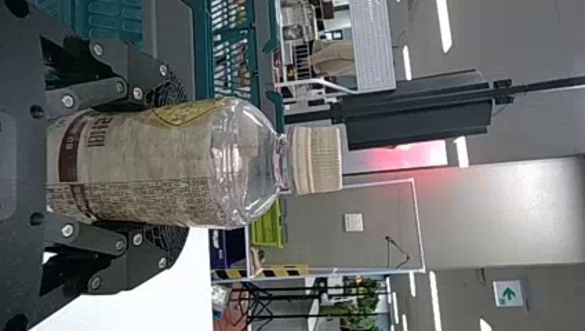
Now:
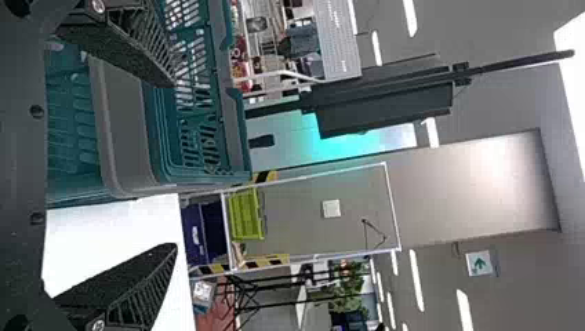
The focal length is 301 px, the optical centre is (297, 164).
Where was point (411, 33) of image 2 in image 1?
[445, 49]
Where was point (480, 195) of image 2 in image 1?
[514, 220]
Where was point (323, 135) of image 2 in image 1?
[351, 147]
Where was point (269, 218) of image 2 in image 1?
[290, 227]
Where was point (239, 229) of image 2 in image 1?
[259, 235]
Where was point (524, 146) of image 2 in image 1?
[565, 173]
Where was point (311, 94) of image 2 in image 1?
[341, 104]
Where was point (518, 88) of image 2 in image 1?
[561, 111]
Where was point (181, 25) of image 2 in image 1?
[226, 26]
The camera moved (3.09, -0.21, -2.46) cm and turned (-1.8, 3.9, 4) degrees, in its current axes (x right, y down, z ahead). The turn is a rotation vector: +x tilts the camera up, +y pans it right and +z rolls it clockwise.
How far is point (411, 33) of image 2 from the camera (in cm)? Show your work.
In image 1: (445, 49)
Lens distortion: small
Without the rotation = (445, 49) rotated by (1.8, -3.9, -4) degrees = (414, 32)
Shift in x = 414 - 411 = 3 px, too small to triangulate
Estimated depth ~ 426.4 cm
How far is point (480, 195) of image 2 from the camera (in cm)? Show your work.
In image 1: (514, 220)
Lens distortion: small
Without the rotation = (514, 220) rotated by (1.8, -3.9, -4) degrees = (486, 194)
Shift in x = 486 - 480 = 6 px, too small to triangulate
Estimated depth ~ 214.5 cm
